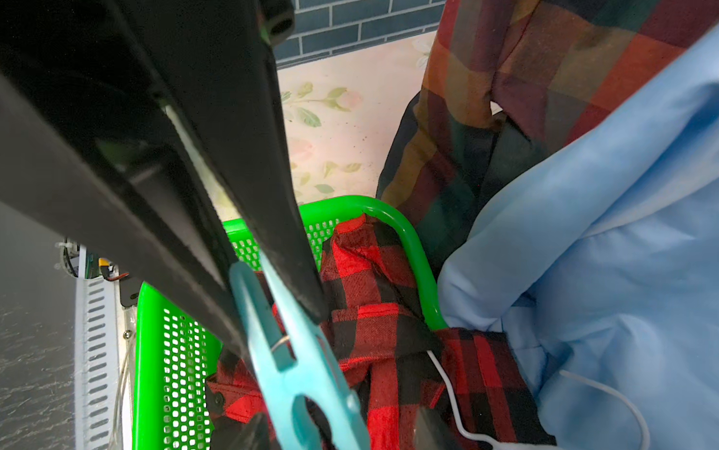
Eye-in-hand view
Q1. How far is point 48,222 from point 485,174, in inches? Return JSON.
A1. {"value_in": 12.5}

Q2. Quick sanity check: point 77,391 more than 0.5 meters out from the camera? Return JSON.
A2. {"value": false}

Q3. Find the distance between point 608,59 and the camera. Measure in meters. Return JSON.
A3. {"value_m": 0.260}

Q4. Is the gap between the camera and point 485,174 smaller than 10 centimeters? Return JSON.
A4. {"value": false}

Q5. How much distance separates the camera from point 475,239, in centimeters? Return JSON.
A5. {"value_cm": 24.0}

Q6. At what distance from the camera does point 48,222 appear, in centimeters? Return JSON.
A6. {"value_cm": 5.1}

